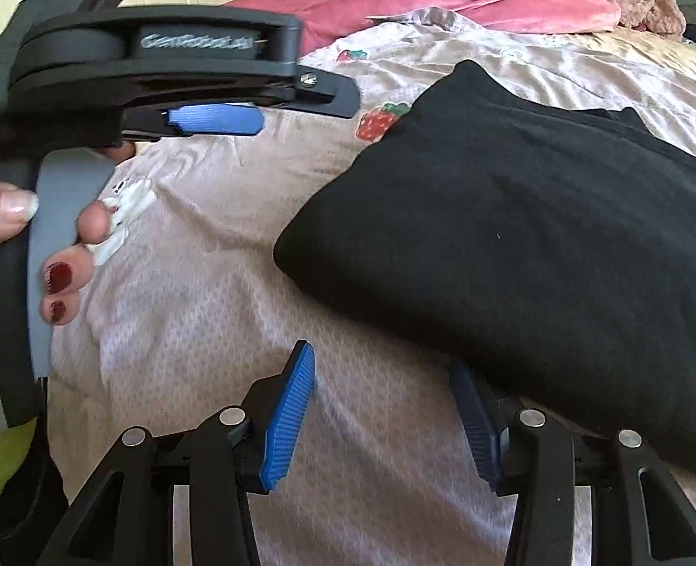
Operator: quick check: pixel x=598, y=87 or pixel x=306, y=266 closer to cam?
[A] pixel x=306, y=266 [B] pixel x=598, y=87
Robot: A
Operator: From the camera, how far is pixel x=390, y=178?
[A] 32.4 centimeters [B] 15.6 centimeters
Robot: B
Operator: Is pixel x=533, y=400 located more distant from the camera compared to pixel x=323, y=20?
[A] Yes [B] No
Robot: B
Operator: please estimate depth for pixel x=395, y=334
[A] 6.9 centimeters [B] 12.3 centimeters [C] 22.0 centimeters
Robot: B
